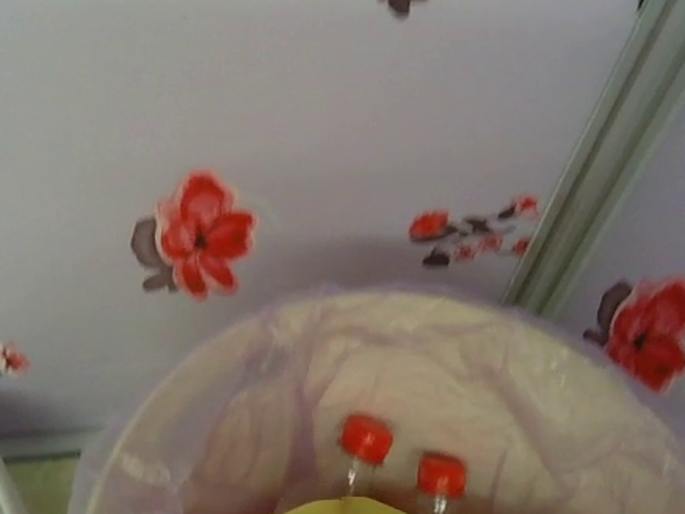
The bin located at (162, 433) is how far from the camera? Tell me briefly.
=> In this image, the depth of the bin located at (162, 433) is roughly 24.5 cm.
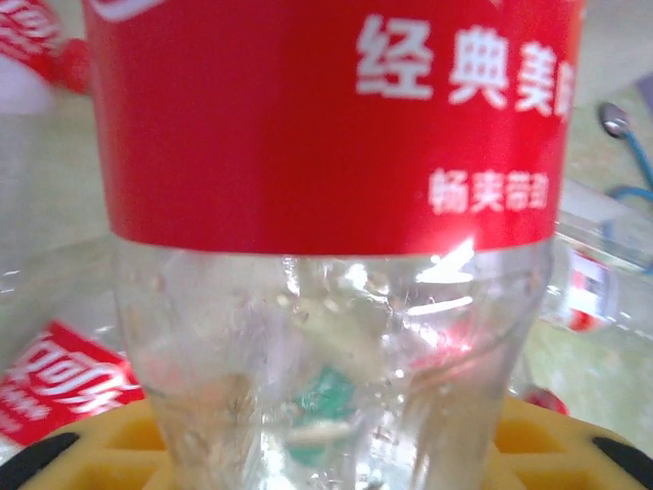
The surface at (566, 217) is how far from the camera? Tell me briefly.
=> In this image, the depth of the surface at (566, 217) is roughly 34.8 cm.
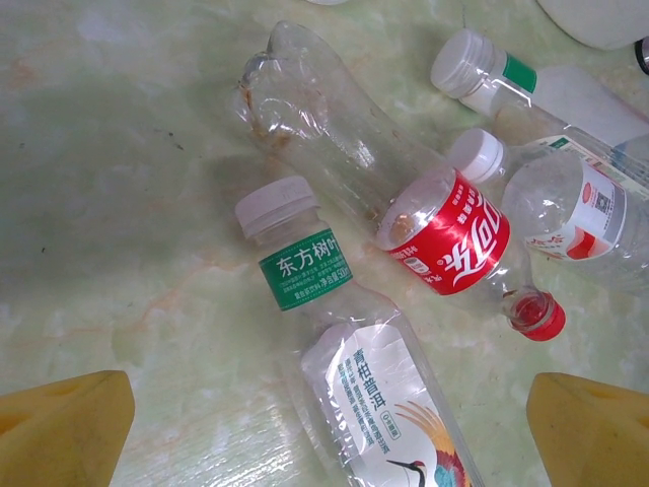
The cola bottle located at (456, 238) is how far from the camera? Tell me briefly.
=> In this image, the depth of the cola bottle located at (456, 238) is roughly 20.5 cm.
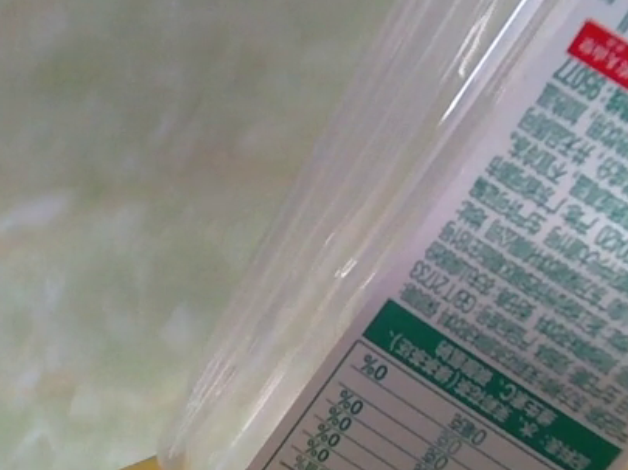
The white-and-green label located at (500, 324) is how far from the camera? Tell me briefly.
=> In this image, the depth of the white-and-green label located at (500, 324) is roughly 6.3 cm.
